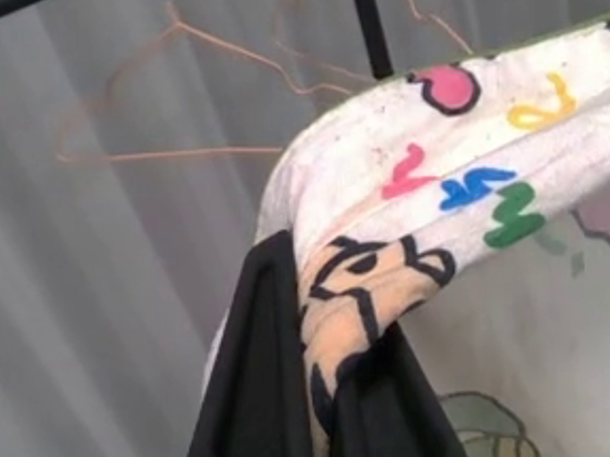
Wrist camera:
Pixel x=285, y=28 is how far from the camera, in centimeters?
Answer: 131 centimeters
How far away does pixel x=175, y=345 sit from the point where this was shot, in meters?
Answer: 1.40 meters
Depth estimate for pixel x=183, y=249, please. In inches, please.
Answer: 53 inches
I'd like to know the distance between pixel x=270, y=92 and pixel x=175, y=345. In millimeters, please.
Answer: 544 millimeters
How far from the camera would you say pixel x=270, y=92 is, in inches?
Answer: 52 inches
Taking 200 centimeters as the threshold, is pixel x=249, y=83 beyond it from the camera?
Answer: Nope
